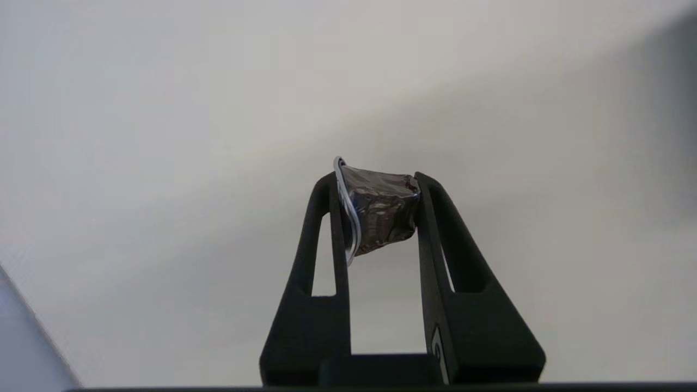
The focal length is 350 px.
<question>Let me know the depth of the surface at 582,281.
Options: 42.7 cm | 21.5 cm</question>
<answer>21.5 cm</answer>
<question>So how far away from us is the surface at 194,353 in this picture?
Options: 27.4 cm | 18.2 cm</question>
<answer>27.4 cm</answer>
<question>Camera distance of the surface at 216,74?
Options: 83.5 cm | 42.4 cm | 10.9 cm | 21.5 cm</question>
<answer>21.5 cm</answer>
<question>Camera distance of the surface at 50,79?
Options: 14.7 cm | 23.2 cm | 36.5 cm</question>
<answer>23.2 cm</answer>
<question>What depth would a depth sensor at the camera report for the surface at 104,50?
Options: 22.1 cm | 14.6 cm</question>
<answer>22.1 cm</answer>
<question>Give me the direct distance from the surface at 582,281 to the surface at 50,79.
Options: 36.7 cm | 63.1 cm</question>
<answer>36.7 cm</answer>
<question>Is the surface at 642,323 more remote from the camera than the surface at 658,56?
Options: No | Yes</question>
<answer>Yes</answer>
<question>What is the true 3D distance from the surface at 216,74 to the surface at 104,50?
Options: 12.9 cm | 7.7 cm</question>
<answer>7.7 cm</answer>
